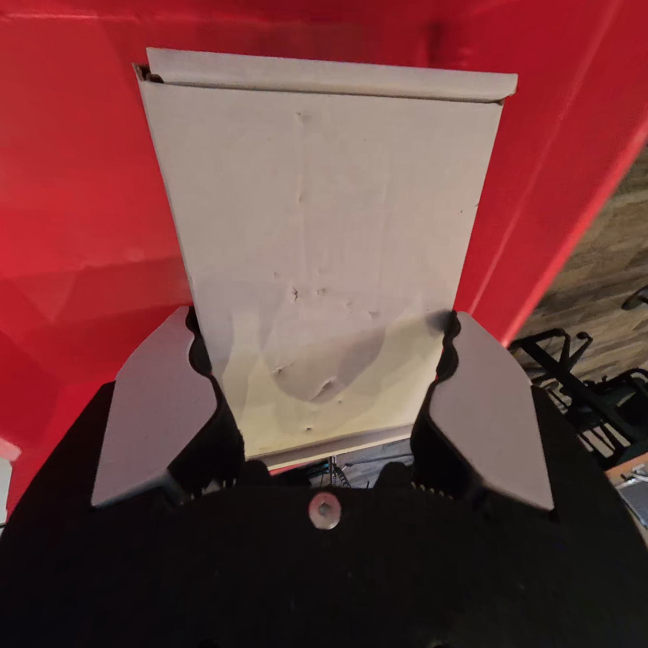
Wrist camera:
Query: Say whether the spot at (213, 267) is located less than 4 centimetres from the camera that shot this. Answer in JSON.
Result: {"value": false}
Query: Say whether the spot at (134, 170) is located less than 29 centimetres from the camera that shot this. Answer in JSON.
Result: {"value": true}
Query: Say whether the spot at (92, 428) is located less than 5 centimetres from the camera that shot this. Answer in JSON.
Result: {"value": false}
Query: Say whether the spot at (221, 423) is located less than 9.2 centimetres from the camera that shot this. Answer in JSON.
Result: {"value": true}
